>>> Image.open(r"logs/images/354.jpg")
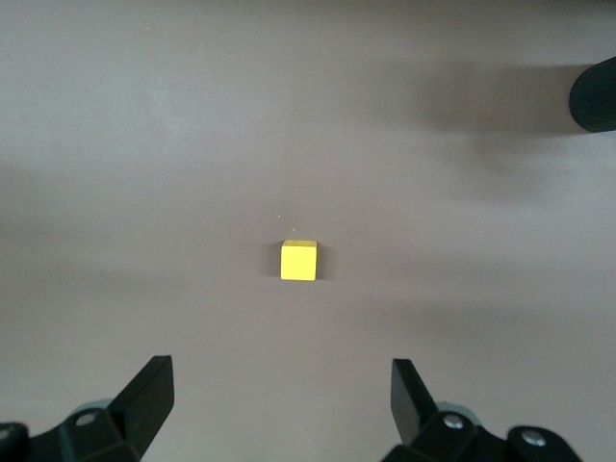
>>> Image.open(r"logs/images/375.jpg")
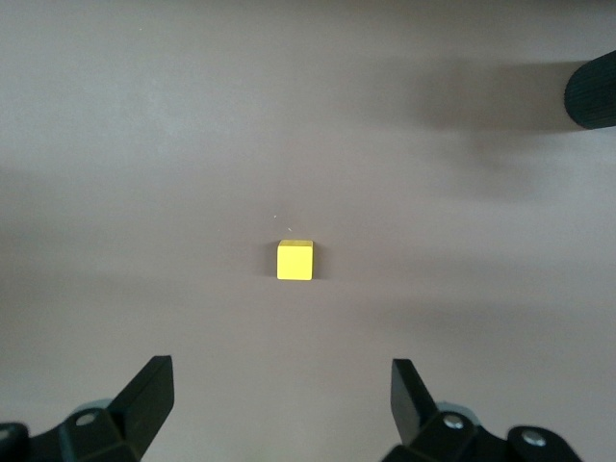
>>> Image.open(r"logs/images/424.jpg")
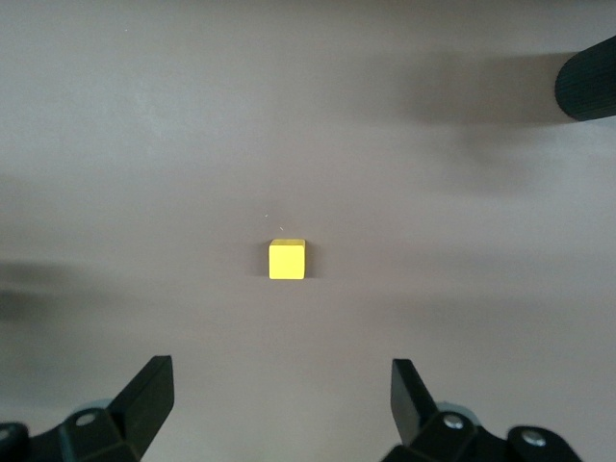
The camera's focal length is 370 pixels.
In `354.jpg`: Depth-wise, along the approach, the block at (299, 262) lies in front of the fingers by 36.9cm.
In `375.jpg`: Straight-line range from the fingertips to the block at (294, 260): 36.9cm.
